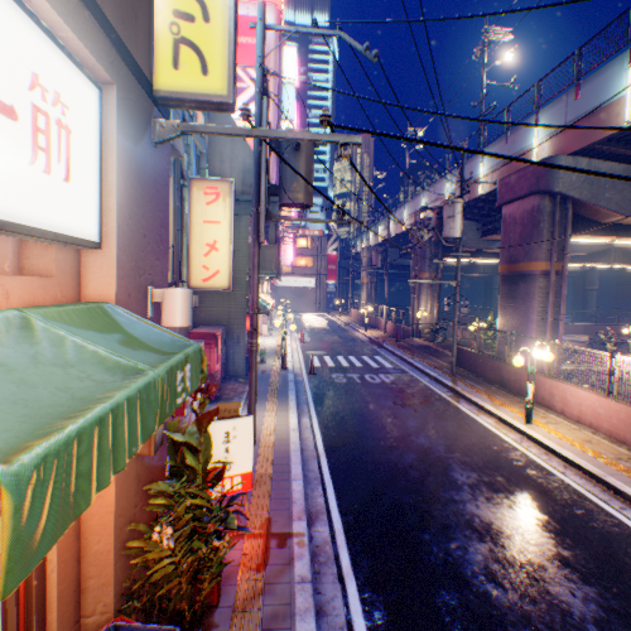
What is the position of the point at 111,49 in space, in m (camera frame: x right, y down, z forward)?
(-1.65, -2.16, 3.29)

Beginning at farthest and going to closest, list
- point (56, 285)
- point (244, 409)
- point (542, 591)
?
point (244, 409), point (542, 591), point (56, 285)

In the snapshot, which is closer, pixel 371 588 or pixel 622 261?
pixel 371 588

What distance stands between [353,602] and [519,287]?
15.9 metres

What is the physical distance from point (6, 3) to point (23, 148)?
0.75m

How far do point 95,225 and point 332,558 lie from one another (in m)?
5.42

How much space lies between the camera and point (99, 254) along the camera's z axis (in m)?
3.52

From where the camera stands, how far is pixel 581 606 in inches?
202

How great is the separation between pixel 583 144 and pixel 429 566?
624 inches

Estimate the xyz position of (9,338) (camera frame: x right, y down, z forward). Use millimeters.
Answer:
(-1561, 119, 2114)

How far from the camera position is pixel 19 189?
2.42 metres

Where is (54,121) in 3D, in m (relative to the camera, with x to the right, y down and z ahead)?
(-1.75, -1.30, 2.75)

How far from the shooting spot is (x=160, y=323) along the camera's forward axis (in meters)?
4.84

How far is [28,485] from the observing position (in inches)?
46.6

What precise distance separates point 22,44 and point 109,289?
1788 millimetres

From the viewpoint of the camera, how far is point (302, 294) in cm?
6329

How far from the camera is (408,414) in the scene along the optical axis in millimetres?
12867

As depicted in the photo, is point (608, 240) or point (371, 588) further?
point (608, 240)

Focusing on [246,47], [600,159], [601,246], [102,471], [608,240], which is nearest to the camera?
[102,471]

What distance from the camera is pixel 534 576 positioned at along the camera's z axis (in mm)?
5661

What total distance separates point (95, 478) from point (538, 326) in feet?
59.6

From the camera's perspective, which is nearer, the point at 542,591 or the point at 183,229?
the point at 542,591

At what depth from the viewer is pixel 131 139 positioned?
377 centimetres
